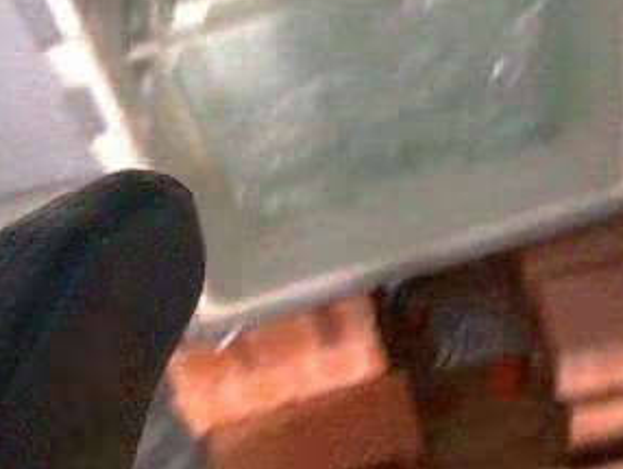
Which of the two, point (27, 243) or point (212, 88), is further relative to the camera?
point (212, 88)

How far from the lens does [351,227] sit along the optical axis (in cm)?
84.6

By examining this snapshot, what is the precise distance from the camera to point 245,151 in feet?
2.722

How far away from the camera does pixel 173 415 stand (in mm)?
1039

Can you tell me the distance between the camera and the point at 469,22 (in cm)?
75.1

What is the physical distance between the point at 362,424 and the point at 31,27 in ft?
1.679

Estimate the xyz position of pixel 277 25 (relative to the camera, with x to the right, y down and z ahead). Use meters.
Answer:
(-0.027, -0.172, 0.729)

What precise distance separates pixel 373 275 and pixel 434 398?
0.738 feet

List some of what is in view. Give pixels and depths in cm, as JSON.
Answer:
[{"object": "bricks", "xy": [290, 398], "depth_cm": 92.3}]

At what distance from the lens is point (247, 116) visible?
31.73 inches

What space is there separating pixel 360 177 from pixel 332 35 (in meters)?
0.162

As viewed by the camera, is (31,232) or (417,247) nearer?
(31,232)

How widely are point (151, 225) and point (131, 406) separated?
0.018 meters

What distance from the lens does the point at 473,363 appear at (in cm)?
99.6

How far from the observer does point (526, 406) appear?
3.101 feet

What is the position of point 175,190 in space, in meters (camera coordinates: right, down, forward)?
(-0.014, -0.005, 0.098)

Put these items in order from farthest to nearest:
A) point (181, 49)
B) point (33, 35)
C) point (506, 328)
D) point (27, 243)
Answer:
point (506, 328) > point (181, 49) > point (33, 35) > point (27, 243)

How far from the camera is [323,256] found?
831 mm
